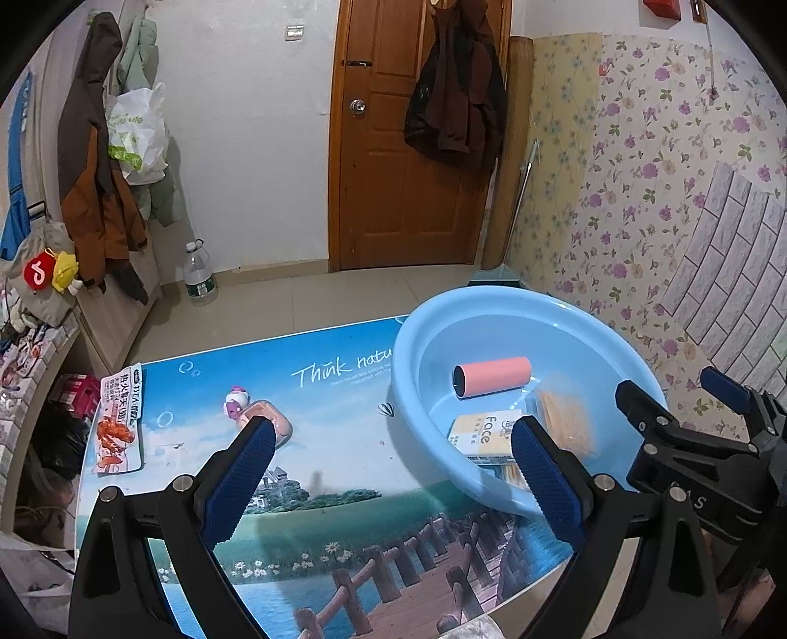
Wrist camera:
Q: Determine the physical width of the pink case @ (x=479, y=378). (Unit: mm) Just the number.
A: 34
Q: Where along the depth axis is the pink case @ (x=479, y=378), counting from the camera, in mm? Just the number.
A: 293
